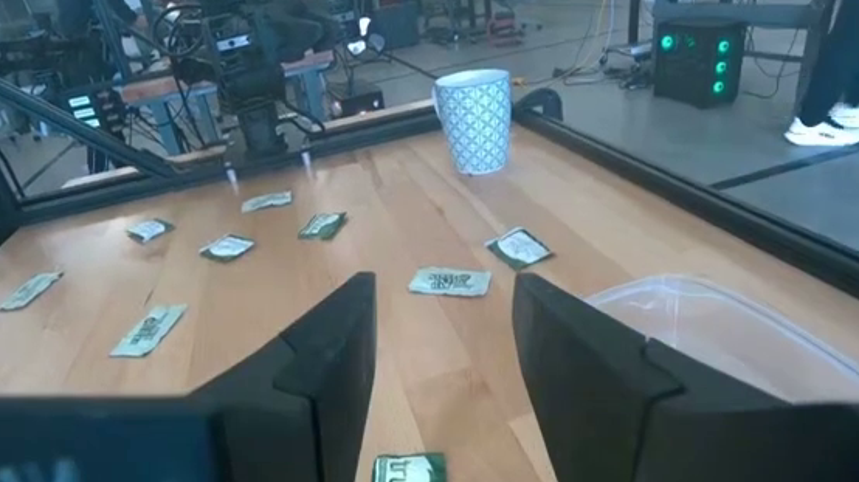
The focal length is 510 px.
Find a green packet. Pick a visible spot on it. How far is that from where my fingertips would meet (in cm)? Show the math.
Where the fingertips would meet: at (448, 307), depth ≈ 10.9 cm
Green packet: at (408, 476), depth ≈ 23.6 cm
Ahead = object depth - fingertip depth = 23.6 - 10.9 = 12.7 cm
Right of the fingertips ≈ -0.6 cm
Down from the fingertips ≈ 10.1 cm
Distance = sqrt(ahead^2 + right^2 + down^2) = sqrt(12.7^2 + (-0.6)^2 + 10.1^2) = 16.2 cm
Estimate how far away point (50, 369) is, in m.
0.381
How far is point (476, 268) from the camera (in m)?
0.410
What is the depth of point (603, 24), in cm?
374.3
